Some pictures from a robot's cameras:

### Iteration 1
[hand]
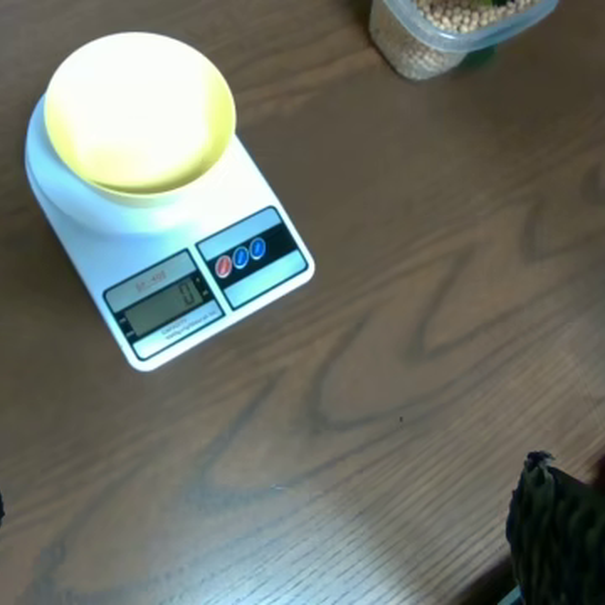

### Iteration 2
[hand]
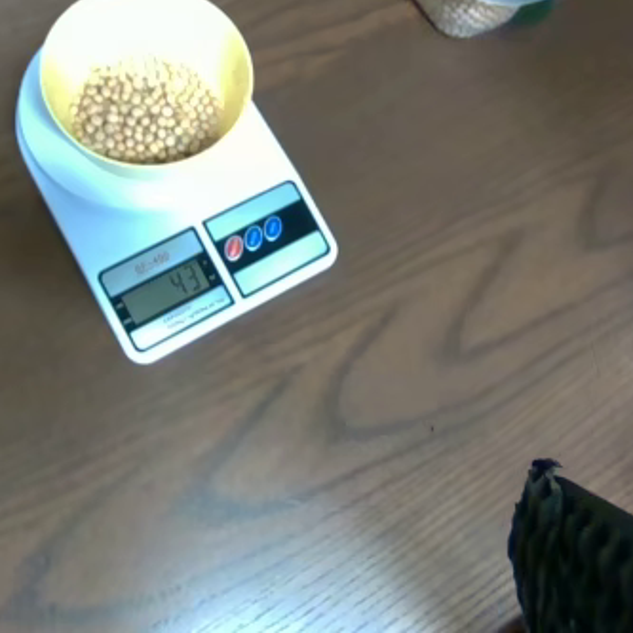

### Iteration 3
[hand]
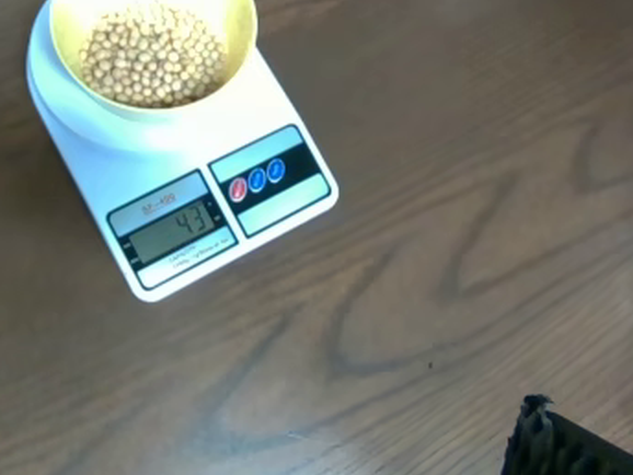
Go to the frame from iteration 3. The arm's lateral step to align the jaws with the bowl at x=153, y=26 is 50 mm to the left.

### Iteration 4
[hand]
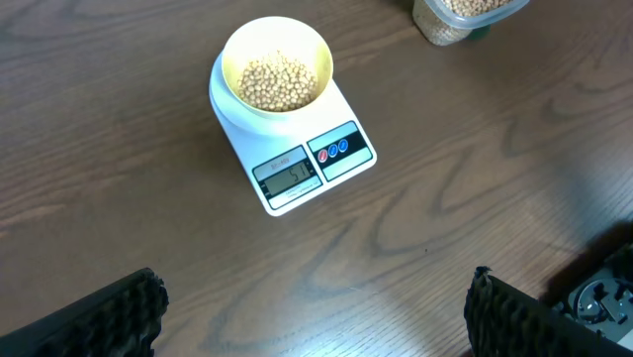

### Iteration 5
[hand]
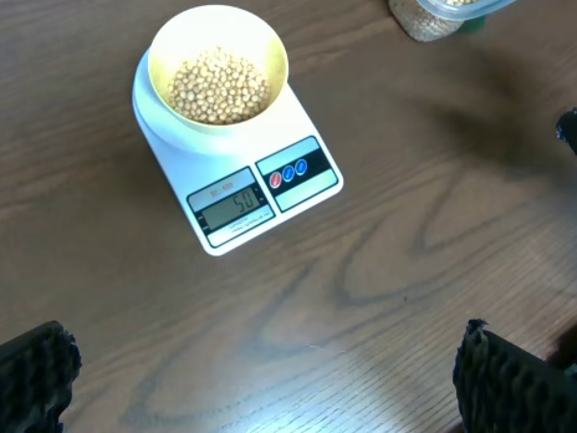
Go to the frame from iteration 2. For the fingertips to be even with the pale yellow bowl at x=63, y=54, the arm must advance 311 mm.
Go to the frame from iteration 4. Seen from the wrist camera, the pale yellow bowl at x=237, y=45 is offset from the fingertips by 90 mm to the left.
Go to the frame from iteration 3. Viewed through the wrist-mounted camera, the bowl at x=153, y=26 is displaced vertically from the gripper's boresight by 22 mm up.
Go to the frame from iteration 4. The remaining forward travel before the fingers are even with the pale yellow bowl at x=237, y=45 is 313 mm.
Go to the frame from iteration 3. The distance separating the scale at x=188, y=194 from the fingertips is 294 mm.
